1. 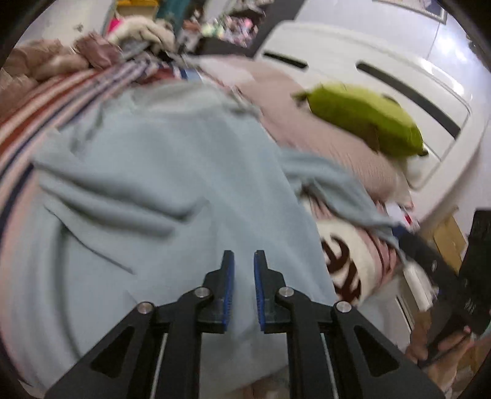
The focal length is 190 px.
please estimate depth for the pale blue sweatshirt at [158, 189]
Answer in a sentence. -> The range from the camera to the pale blue sweatshirt at [158, 189] is 0.190 m.
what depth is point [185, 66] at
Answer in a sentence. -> Point [185, 66] is at a depth of 0.863 m.
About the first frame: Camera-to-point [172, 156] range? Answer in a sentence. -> Along the camera's viewing axis, point [172, 156] is 0.218 m out.
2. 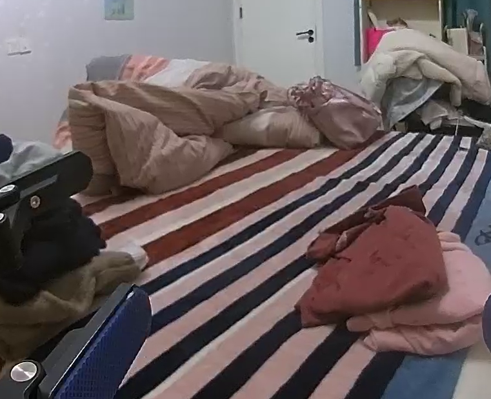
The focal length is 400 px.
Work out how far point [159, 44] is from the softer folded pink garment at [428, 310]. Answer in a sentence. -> The distance from point [159, 44] to the softer folded pink garment at [428, 310] is 3.183 m.
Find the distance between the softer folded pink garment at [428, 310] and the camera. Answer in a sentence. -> Seen from the camera, the softer folded pink garment at [428, 310] lies at a depth of 0.386 m.
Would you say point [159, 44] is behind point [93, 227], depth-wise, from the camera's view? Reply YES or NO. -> YES
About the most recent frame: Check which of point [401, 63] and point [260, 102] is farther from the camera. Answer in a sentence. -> Comparing how far point [401, 63] and point [260, 102] are from the camera, the farther is point [401, 63].
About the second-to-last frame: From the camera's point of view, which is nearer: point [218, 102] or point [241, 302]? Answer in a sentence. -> Comparing how far point [218, 102] and point [241, 302] are from the camera, the nearer is point [241, 302].
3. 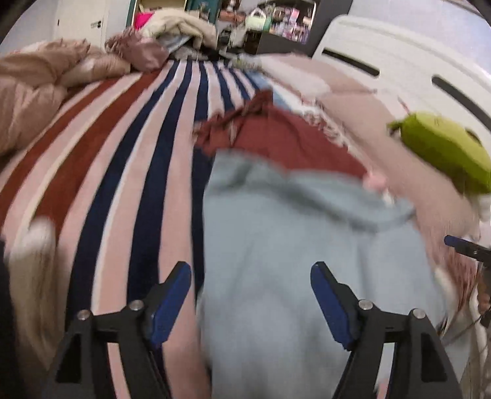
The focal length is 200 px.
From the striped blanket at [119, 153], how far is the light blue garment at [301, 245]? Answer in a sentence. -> The striped blanket at [119, 153] and the light blue garment at [301, 245] sit about 0.313 m from each other.
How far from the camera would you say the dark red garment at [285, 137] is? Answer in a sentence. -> The estimated depth of the dark red garment at [285, 137] from the camera is 0.307 m.
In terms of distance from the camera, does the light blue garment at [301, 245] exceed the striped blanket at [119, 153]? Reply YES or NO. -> NO
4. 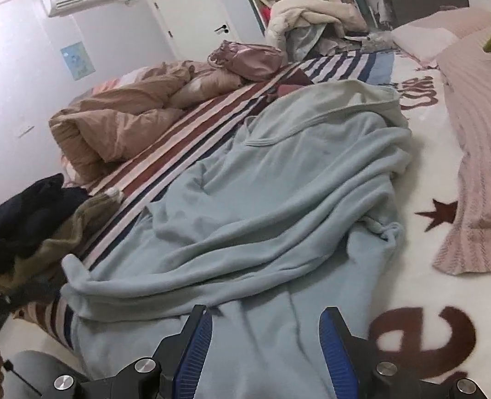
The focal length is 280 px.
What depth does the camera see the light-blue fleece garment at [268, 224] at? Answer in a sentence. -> The photo places the light-blue fleece garment at [268, 224] at a depth of 0.253 m.
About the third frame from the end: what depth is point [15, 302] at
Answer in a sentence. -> From the lens, point [15, 302] is about 0.387 m away.
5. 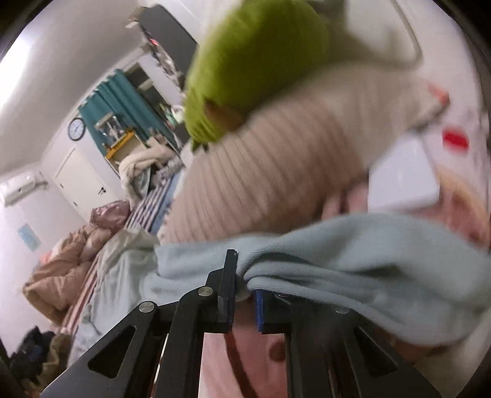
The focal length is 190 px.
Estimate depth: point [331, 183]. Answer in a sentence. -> Relative to the camera, point [331, 183] sits at a depth of 0.186 m.
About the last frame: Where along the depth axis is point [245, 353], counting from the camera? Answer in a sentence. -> The z-distance from the camera to point [245, 353] is 0.119 m.
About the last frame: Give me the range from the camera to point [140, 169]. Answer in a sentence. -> Seen from the camera, point [140, 169] lies at a depth of 1.759 m.
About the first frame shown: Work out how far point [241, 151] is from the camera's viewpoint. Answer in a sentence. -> Point [241, 151] is at a depth of 0.253 m.
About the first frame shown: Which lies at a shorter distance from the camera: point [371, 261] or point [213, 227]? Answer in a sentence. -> Of point [371, 261] and point [213, 227], the camera is closer to point [213, 227].
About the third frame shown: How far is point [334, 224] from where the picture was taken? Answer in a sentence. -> From the lens, point [334, 224] is about 0.234 m away.
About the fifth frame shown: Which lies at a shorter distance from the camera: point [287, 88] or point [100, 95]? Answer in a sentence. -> Measured from the camera, the closer of point [287, 88] and point [100, 95] is point [287, 88].
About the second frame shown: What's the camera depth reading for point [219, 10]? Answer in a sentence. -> From the lens, point [219, 10] is about 3.601 m away.
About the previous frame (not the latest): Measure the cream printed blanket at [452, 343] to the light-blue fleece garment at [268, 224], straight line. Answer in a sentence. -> The estimated distance from the light-blue fleece garment at [268, 224] to the cream printed blanket at [452, 343] is 0.180 m.
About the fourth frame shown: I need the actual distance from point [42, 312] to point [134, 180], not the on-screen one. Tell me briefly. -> Straight-line distance, point [42, 312] to point [134, 180]: 0.375 m.
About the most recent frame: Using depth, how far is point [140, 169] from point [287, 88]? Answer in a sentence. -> The distance separating point [140, 169] and point [287, 88] is roughly 1.941 m.
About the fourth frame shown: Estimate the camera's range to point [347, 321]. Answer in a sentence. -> The distance between the lens and point [347, 321] is 0.160 m.
